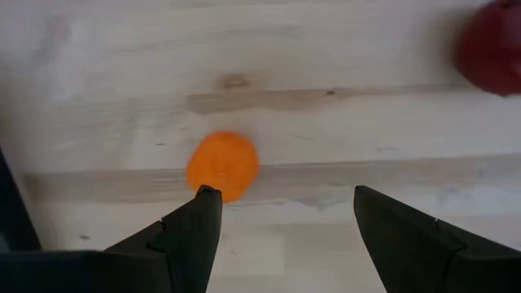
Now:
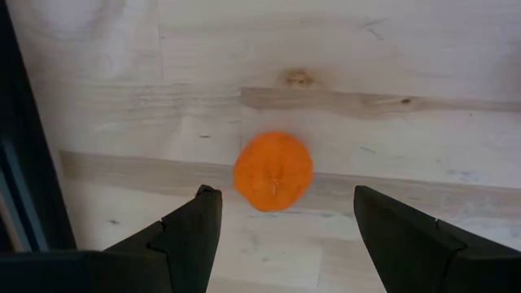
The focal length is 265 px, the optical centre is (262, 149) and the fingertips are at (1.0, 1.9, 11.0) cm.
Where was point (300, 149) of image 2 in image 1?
[246, 145]
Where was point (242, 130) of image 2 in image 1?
[192, 134]
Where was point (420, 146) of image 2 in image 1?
[350, 130]
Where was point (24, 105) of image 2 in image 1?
out of view
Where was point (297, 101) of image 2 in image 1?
[237, 103]
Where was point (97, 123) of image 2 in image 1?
[57, 143]
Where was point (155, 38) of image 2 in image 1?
[100, 60]
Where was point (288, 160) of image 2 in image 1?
[235, 156]
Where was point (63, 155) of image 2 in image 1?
[28, 177]
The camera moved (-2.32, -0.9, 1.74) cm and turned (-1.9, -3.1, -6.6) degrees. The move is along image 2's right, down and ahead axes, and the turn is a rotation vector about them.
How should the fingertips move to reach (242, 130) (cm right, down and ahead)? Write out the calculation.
In image 1: (192, 134)
Lens distortion: small
Corrected for the turn = (192, 134) rotated by (1.9, 3.1, 6.6) degrees = (210, 118)
Shift in x = 210 - 242 = -32 px
Pixels from centre = 210 - 262 = -52 px
Depth = (focal length × move right - pixels from centre × move ahead) / shift = (265 × (-2.32) - (-52) × 1.74) / (-32) = (-614.8 - (-90.48)) / (-32) = -524.32 / (-32) = 16.4 cm
Right of the camera = (x - centre x) × depth / focal length = (242 - 262) × 16.4 / 265 = -1.2 cm
Down from the camera = (y - centre y) × depth / focal length = (130 - 149) × 16.4 / 265 = -1.2 cm
Offset = (right, down, depth) - fingertips = (-1.2, -1.2, 16.4) - (1.0, 1.9, 11.0) = (-2.2, -3.1, 5.4) cm
Between the fingers? no
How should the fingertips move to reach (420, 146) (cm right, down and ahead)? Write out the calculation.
In image 1: (350, 130)
Lens distortion: small
Corrected for the turn = (350, 130) rotated by (1.9, 3.1, 6.6) degrees = (369, 132)
Shift in x = 369 - 420 = -51 px
Pixels from centre = 369 - 262 = 107 px
Depth = (focal length × move right - pixels from centre × move ahead) / shift = (265 × (-2.32) - 107 × 1.74) / (-51) = (-614.8 - 186.18) / (-51) = -800.98 / (-51) = 15.7 cm
Right of the camera = (x - centre x) × depth / focal length = (420 - 262) × 15.7 / 265 = 9.4 cm
Down from the camera = (y - centre y) × depth / focal length = (146 - 149) × 15.7 / 265 = -0.2 cm
Offset = (right, down, depth) - fingertips = (9.4, -0.2, 15.7) - (1.0, 1.9, 11.0) = (8.4, -2.1, 4.7) cm
Between the fingers? no
